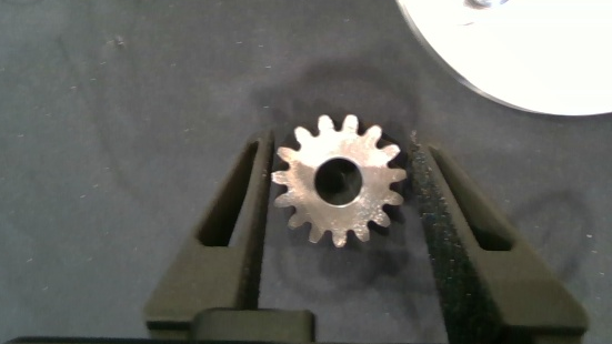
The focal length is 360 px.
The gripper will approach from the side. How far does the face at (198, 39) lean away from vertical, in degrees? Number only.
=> 90
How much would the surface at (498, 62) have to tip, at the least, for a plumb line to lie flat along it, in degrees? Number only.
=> 88
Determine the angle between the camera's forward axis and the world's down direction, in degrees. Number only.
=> 12
